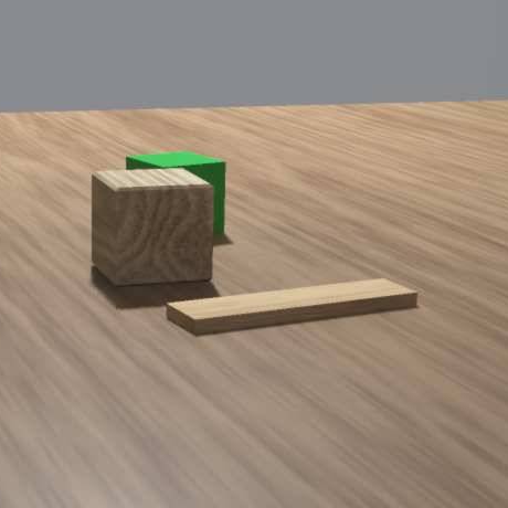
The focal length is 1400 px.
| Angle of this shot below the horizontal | 13° |
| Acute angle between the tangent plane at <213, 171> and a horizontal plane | 90° |
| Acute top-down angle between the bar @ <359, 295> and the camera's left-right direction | 28° |
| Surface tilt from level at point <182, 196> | 90° |
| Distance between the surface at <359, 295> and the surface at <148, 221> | 94 millimeters |
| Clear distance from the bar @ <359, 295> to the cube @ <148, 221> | 41 millimeters |
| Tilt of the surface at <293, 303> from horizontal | 2° |
